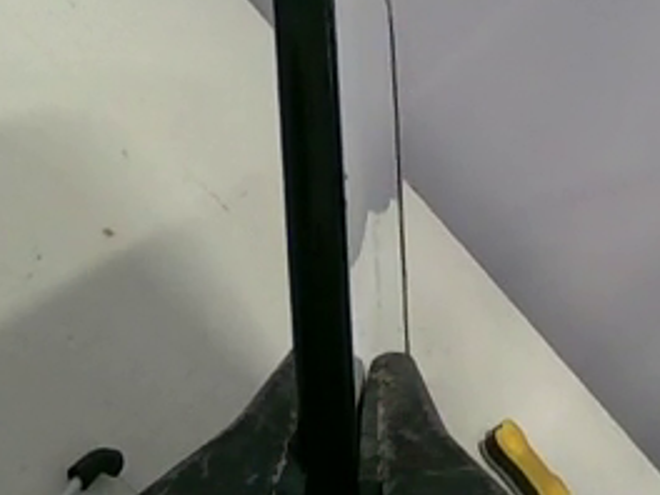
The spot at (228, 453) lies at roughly 0.102 m from the camera.
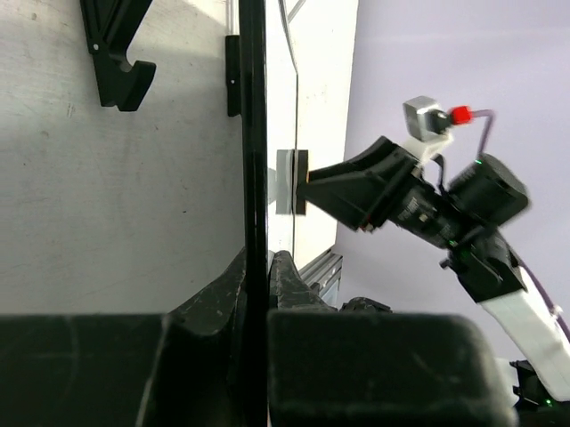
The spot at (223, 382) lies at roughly 0.061 m from the camera.
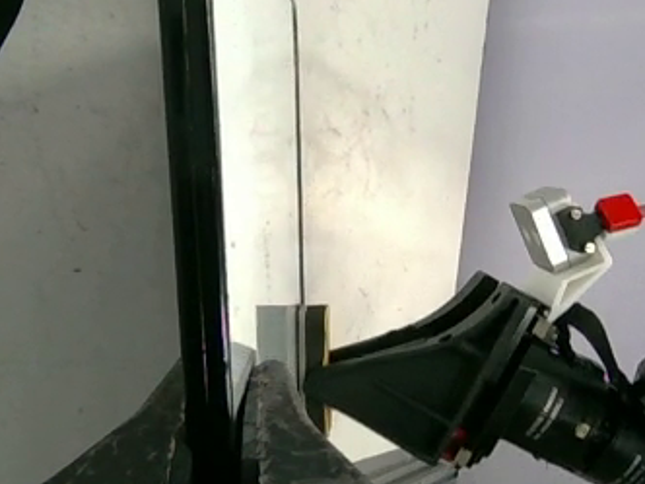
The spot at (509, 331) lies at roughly 0.394 m from the camera.
